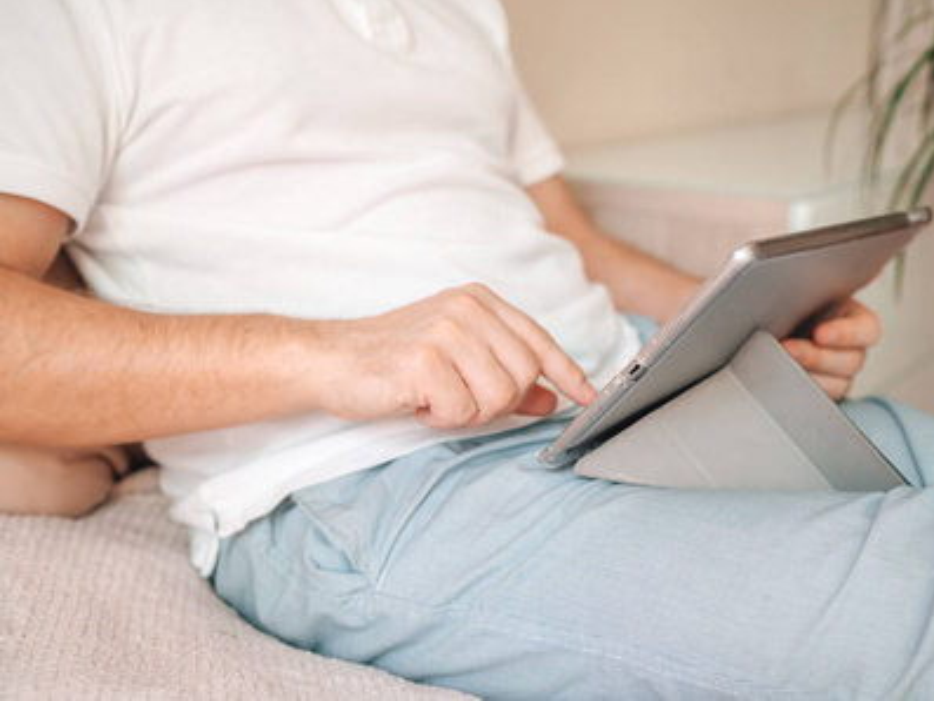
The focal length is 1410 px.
Looking through the camera, the gray tablet case at (744,375) is about 86.4 cm away.
Lengthwise, the tablet at (737,314) comes in at around 25.5 cm.
The estimated length of the gray tablet case at (744,375) is 24.5 cm.
distance from the gray tablet case at (744,375) to the tablet at (737,314) is roughly 8.4 cm
